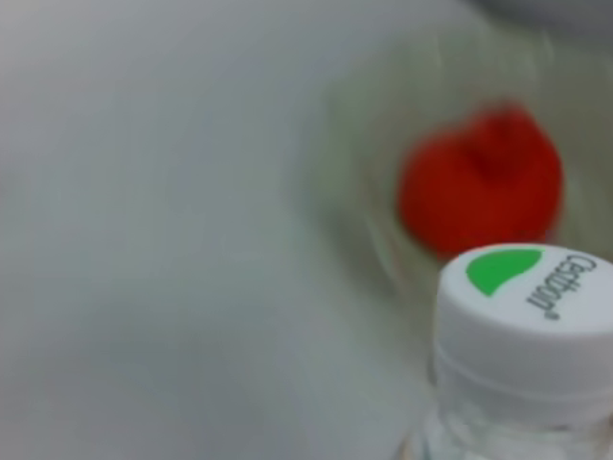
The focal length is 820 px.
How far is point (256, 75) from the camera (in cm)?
55.8
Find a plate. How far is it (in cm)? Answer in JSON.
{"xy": [372, 123], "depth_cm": 49.6}
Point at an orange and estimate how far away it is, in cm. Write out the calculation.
Pixel: (482, 181)
Endpoints: (395, 196), (560, 164)
Size in pixels = sqrt((560 - 395)^2 + (196 - 164)^2) = 168 px
Real size: about 8.8 cm
Distance = focal length * real size / size in pixels = 820 * 8.8 / 168 = 43.0 cm
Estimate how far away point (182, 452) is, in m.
0.361
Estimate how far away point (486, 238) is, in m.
0.427
